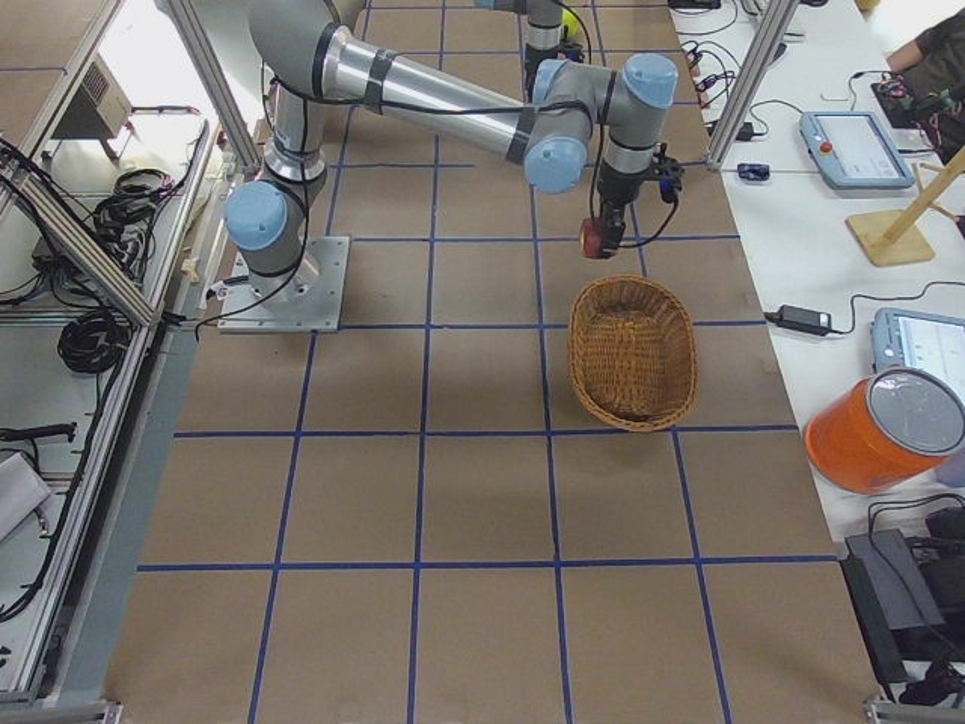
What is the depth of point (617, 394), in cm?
108.8
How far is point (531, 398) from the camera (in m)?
1.099
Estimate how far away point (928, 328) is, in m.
1.229
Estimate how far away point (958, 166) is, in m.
1.177
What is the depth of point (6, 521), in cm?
158.8
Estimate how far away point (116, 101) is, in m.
2.268
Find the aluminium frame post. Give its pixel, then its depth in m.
(772, 32), 1.101 m
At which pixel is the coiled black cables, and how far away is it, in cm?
(91, 341), 199.2 cm
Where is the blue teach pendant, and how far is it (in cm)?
(852, 150), 151.4 cm
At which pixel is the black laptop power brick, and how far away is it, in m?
(811, 322), 1.248 m
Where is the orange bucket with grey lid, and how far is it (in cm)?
(887, 429), 92.0 cm
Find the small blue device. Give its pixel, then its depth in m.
(745, 171), 1.494 m
